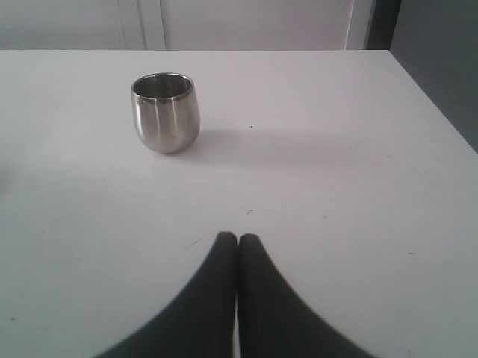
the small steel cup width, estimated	7.2 centimeters
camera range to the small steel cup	38.7 centimeters
